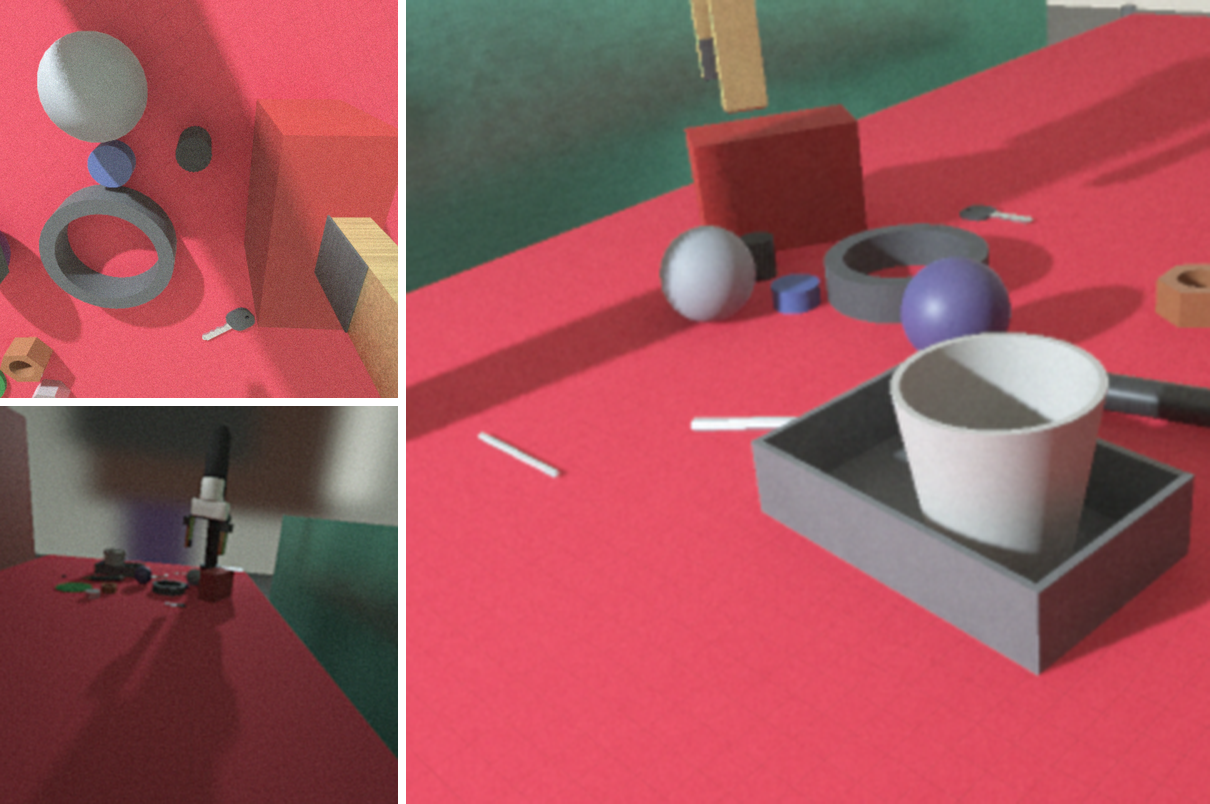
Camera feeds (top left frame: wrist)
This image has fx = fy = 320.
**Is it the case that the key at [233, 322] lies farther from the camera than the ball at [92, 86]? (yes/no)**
Yes.

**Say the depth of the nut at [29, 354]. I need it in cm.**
Roughly 29.2 centimetres from the viewpoint.

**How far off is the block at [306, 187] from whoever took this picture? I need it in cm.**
Approximately 13.9 centimetres.

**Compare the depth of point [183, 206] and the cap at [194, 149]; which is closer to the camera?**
The cap at [194, 149].

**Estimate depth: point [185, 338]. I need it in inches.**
11.9 inches from the camera.

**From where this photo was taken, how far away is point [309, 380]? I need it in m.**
I'd say 0.325 metres.

